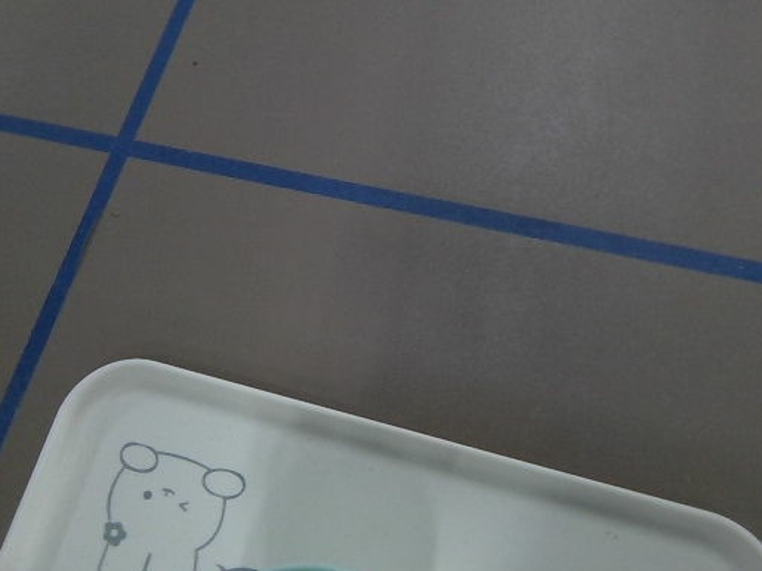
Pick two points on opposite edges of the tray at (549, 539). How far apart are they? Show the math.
Real size ≈ 32.8 cm
Edge pixels: (12, 523), (733, 523)
Size in pixels = 733 − 12 = 721 px
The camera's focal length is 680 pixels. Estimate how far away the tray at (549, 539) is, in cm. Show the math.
Depth = focal length × real size ÷ size in pixels = 680 × 32.8 ÷ 721 = 30.9 cm
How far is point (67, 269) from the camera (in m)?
0.34
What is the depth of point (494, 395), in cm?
32.9
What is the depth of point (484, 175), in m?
0.35
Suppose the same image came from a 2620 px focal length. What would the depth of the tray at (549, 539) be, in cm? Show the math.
Depth = focal length × real size ÷ size in pixels = 2620 × 32.8 ÷ 721 = 119.2 cm
